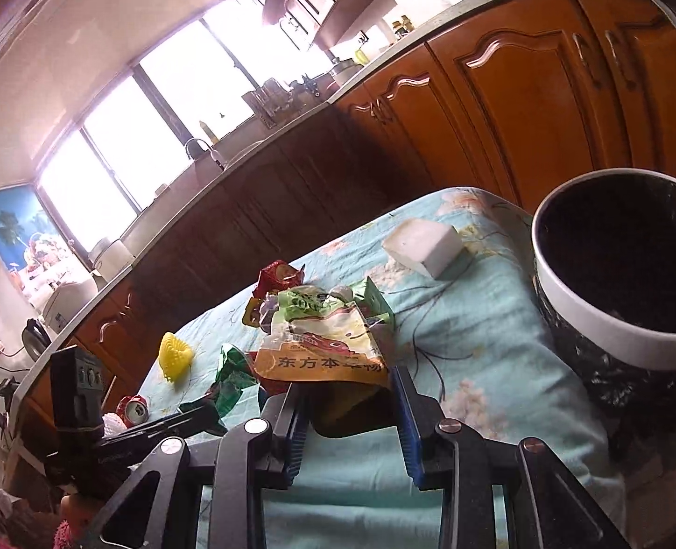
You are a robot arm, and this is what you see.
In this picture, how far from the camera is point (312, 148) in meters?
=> 1.45 m
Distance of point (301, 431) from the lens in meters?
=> 0.09 m
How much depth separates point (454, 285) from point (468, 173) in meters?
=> 0.63 m
